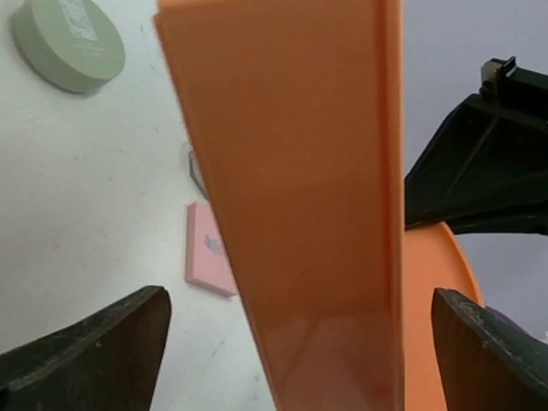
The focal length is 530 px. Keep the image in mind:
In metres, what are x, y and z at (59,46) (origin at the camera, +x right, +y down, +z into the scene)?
(-0.150, -0.111, 0.387)

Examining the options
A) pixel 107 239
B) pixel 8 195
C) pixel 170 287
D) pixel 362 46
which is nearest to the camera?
pixel 362 46

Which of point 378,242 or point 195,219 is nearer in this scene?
point 378,242

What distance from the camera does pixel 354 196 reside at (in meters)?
0.083

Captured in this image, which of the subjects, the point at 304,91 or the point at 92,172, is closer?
the point at 304,91

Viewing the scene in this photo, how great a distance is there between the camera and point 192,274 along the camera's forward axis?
43.1cm

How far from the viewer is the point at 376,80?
0.235ft

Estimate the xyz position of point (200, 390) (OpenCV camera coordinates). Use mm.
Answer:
(-56, 142, 398)

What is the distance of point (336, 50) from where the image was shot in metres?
0.070

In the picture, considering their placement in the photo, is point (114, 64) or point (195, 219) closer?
point (114, 64)

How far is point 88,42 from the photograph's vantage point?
412mm

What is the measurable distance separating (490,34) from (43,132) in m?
0.516

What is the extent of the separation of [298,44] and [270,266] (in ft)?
0.130

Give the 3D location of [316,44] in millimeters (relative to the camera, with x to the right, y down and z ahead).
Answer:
(6, -21, 69)

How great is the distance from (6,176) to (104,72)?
11.4 centimetres

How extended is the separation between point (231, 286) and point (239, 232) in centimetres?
37.9

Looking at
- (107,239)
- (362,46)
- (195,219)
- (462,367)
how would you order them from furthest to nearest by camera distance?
(195,219) → (107,239) → (462,367) → (362,46)

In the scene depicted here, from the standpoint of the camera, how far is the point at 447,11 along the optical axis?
63.5cm

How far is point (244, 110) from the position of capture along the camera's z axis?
0.075 meters

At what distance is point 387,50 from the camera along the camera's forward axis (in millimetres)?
69

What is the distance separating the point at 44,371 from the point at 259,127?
5.4 cm

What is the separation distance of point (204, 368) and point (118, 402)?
309mm

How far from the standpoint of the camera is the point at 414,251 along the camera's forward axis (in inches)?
9.59
